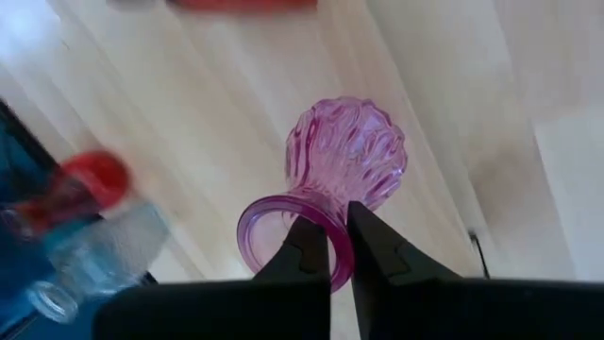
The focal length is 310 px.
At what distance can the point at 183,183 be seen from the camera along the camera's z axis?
32.7cm

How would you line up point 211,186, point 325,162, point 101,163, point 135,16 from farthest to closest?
point 101,163, point 211,186, point 135,16, point 325,162

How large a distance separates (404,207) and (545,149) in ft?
0.347

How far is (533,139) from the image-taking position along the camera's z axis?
0.689ft

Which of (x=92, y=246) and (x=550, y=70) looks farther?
(x=92, y=246)

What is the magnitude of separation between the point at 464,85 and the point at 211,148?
0.621ft

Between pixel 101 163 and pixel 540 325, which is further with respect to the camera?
pixel 101 163

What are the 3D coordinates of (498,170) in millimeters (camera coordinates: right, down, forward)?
(148, 2, 227)

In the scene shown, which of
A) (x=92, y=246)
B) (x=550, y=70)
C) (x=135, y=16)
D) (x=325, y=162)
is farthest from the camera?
(x=92, y=246)

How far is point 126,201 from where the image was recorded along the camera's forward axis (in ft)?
1.174

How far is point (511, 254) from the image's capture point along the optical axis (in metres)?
0.255

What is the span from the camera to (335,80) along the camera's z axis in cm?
19.0

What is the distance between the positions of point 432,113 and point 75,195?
341 millimetres

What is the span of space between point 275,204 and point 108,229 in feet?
0.925

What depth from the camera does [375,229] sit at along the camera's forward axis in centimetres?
8.1

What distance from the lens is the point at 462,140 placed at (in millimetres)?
224

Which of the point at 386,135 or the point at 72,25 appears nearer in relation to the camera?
the point at 386,135

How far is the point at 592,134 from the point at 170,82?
0.959 feet

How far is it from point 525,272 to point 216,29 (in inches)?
12.25

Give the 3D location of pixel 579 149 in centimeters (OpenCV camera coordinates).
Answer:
(18.9, -1.3, 20.5)

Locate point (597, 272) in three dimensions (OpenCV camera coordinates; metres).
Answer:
(0.235, 0.082, 0.240)

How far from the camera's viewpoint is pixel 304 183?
120mm

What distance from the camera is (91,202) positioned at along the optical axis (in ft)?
1.040
